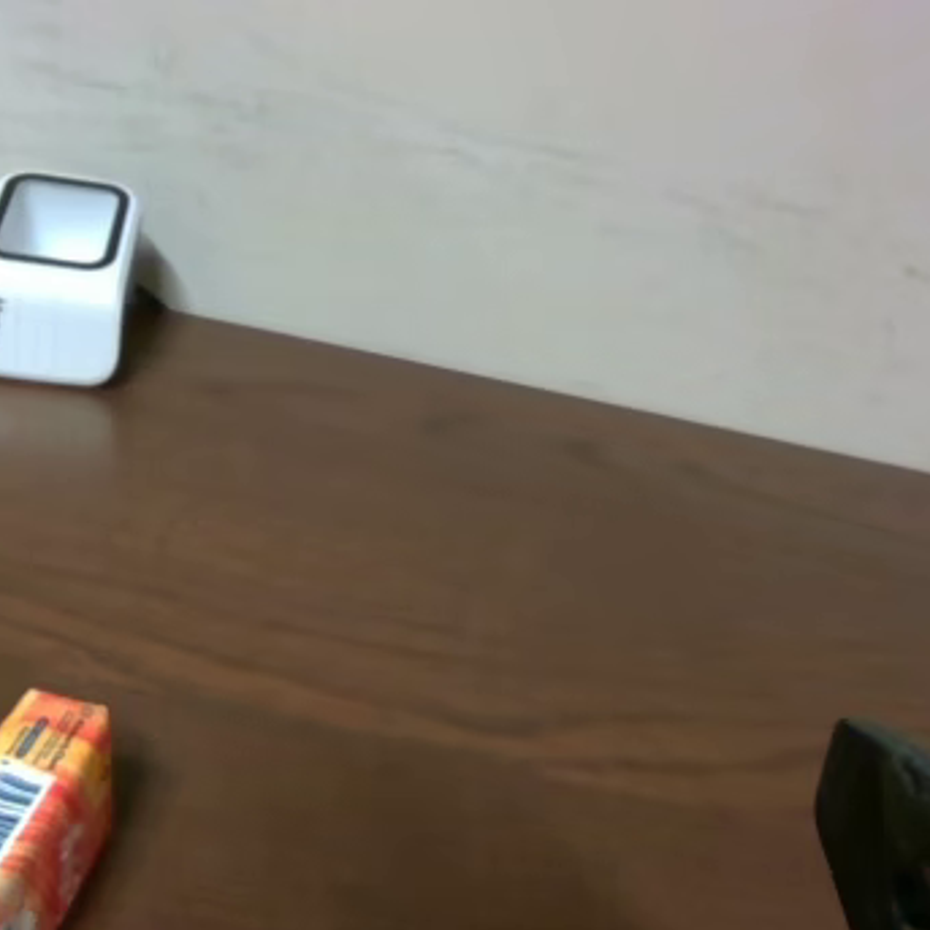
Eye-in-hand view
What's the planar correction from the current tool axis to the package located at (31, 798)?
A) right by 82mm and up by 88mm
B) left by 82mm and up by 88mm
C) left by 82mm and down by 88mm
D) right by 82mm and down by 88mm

C)

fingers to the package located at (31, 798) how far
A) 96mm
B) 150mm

B)

